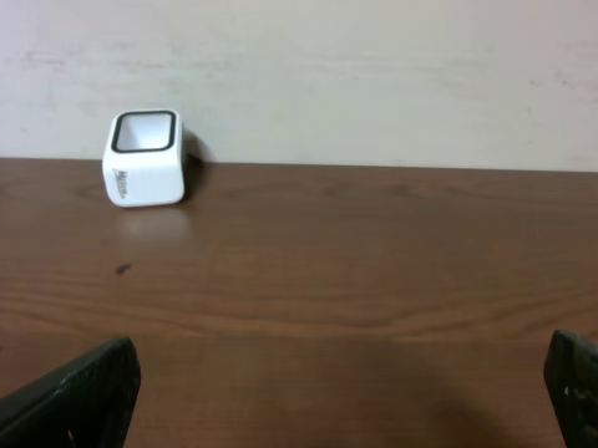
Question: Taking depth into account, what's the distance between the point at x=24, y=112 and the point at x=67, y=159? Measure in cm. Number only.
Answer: 8

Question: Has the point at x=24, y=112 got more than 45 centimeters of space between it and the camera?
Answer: Yes.

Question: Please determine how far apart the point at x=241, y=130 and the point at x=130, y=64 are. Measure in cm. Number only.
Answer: 17

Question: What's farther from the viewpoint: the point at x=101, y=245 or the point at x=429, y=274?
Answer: point at x=101, y=245

